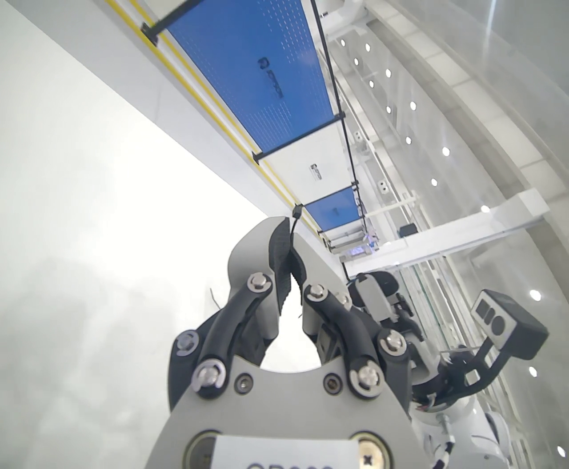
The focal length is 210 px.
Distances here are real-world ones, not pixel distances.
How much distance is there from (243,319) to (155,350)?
20.6 cm

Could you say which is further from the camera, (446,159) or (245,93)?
(446,159)

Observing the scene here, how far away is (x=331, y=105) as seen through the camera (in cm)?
218.5

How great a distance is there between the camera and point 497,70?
3.19 meters

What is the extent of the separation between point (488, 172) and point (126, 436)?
5.57 metres

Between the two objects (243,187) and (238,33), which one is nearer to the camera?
(238,33)

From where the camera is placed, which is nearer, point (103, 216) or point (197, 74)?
point (103, 216)

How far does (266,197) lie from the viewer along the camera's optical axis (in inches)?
106.31

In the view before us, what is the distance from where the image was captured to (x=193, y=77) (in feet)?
5.63

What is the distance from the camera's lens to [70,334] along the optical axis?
155 mm

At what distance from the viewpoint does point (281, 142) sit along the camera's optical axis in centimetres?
242.3

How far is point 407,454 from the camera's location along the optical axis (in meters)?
0.04

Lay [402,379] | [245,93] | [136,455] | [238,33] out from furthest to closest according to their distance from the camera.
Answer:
[245,93] > [238,33] > [136,455] > [402,379]

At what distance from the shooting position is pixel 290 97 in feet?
6.54

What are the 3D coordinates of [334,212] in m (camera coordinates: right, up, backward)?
(0.857, 0.408, -4.005)

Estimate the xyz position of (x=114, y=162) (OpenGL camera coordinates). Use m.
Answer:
(-0.204, 0.083, -0.237)

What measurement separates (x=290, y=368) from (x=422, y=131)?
6104 mm

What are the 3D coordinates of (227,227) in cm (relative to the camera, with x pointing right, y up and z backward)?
(-12.4, 1.4, -42.6)

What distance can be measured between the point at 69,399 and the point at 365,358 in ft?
0.71

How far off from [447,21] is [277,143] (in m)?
4.58

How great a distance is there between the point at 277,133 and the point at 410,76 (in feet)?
14.81

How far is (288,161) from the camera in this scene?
2.74 meters

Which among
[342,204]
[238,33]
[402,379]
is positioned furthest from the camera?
[342,204]
